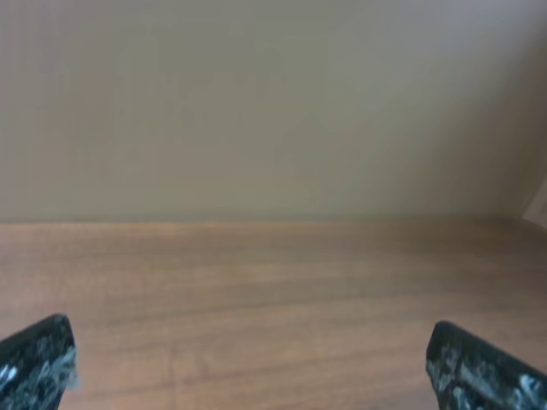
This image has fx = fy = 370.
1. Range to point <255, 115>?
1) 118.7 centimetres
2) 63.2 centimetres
2
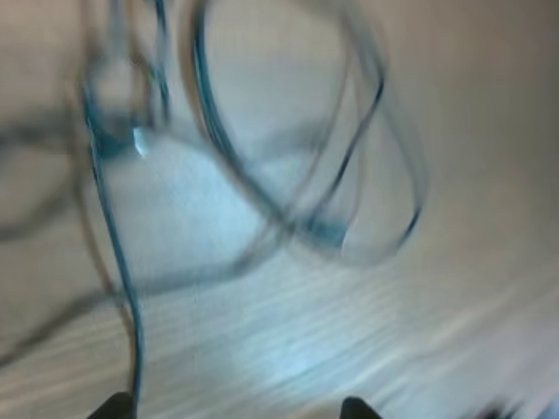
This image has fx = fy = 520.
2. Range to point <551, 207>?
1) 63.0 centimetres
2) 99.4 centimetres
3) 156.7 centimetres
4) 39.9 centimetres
1
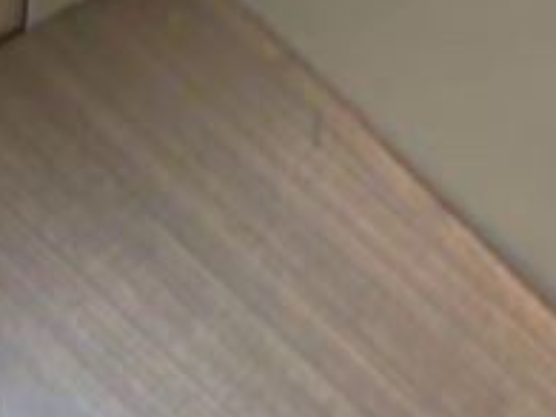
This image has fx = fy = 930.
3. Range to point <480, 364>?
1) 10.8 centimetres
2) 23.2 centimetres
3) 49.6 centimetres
3
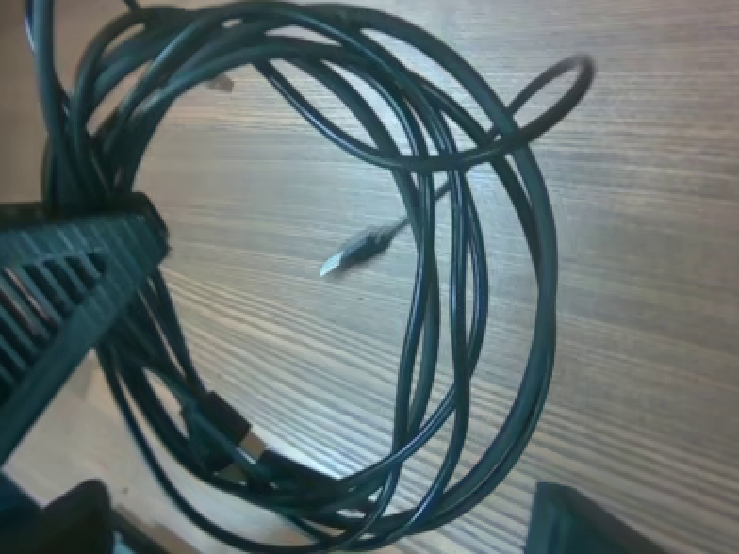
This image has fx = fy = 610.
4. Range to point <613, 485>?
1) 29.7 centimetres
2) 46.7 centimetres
1
